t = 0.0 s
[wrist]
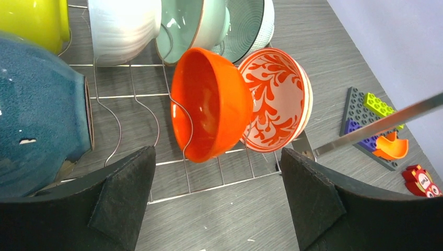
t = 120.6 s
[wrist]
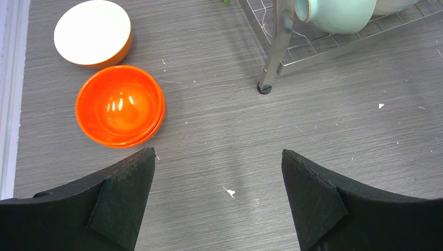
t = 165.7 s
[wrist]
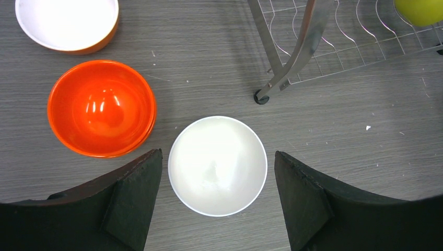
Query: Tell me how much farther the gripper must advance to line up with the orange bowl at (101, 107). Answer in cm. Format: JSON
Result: {"result_cm": 11.3}
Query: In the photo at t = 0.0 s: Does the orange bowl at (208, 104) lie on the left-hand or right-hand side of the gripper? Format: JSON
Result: {"result": "left"}
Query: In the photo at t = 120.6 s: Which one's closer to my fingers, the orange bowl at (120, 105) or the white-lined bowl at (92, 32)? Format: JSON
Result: {"result": "orange bowl"}
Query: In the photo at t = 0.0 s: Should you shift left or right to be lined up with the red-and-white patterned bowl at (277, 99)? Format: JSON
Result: {"result": "right"}
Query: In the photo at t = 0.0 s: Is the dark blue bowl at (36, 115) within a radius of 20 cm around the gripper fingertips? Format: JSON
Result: {"result": true}
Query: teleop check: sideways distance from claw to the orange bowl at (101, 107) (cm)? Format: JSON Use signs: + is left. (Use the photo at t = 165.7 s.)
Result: {"left_cm": 14.5}
